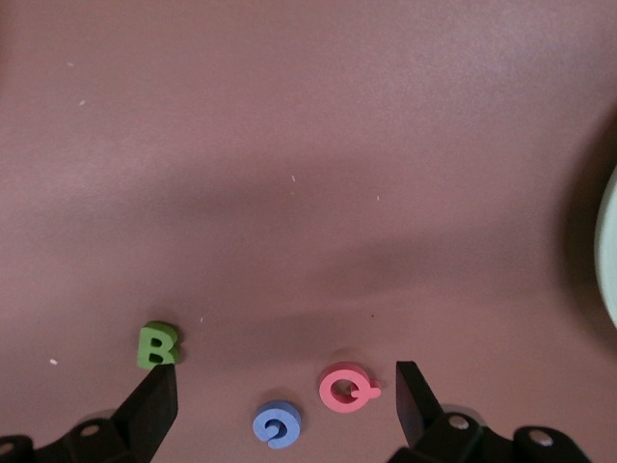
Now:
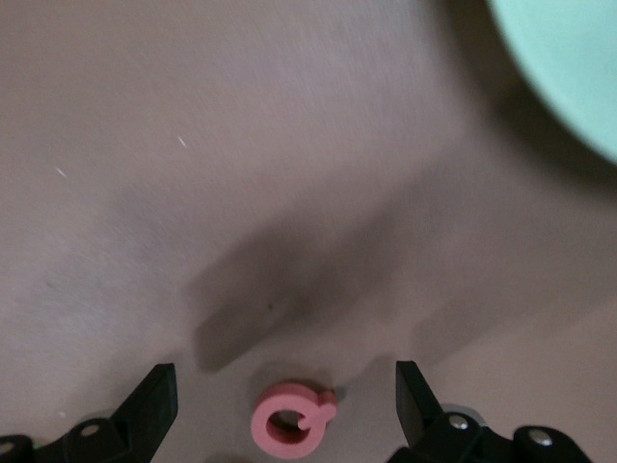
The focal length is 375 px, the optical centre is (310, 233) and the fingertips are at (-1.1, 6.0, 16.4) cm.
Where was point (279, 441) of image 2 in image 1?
[337, 399]
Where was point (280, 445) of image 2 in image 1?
[337, 402]
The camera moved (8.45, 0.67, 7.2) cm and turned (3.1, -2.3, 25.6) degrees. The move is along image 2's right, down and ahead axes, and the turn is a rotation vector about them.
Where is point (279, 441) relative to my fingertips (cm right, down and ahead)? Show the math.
In image 1: (337, 399)
Lens distortion: small
Corrected for the turn = (337, 399) rotated by (-3.1, 2.3, -25.6) degrees = (429, 392)
Shift in x = 429 - 279 = 150 px
Pixels from centre = 429 - 310 = 119 px
Depth = (focal length * move right - pixels from centre * move ahead) / shift = (375 * 8.45 - 119 * 7.2) / 150 = (3168.75 - 856.8) / 150 = 2311.95 / 150 = 15.4 cm
Right of the camera: about -1.3 cm
Down from the camera: about 8.7 cm
Offset = (right, down, depth) - fingertips = (-1.3, 8.7, 15.4) - (-1.1, 6.0, 16.4) = (-0.2, 2.7, -1.0) cm
Between the fingers? no
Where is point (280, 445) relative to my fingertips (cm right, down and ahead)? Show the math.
In image 1: (337, 402)
Lens distortion: small
Corrected for the turn = (337, 402) rotated by (-3.1, 2.3, -25.6) degrees = (430, 395)
Shift in x = 430 - 280 = 150 px
Pixels from centre = 430 - 310 = 120 px
Depth = (focal length * move right - pixels from centre * move ahead) / shift = (375 * 8.45 - 120 * 7.2) / 150 = (3168.75 - 864) / 150 = 2304.75 / 150 = 15.4 cm
Right of the camera = (x - centre x) * depth / focal length = (280 - 310) * 15.4 / 375 = -1.2 cm
Down from the camera = (y - centre y) * depth / focal length = (445 - 233) * 15.4 / 375 = 8.7 cm
Offset = (right, down, depth) - fingertips = (-1.2, 8.7, 15.4) - (-1.1, 6.0, 16.4) = (-0.1, 2.7, -1.0) cm
Between the fingers? no
